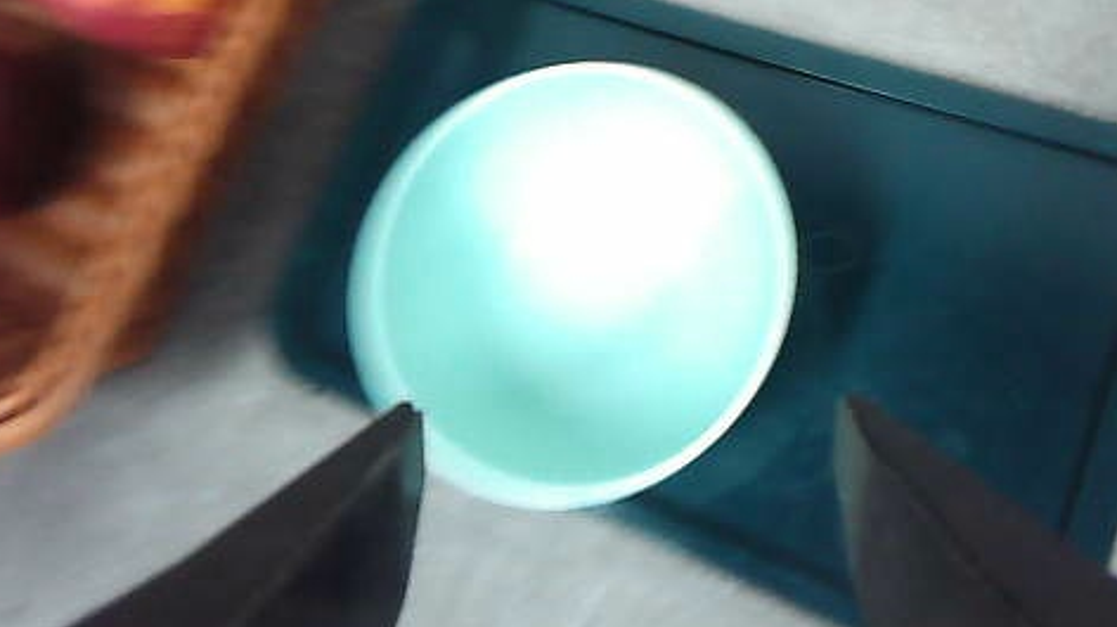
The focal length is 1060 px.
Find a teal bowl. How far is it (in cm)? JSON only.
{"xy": [571, 278], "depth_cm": 34.4}
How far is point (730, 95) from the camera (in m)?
0.354
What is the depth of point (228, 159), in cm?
37.4
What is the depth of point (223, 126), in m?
0.357
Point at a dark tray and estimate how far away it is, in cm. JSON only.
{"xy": [1002, 247], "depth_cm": 32.0}
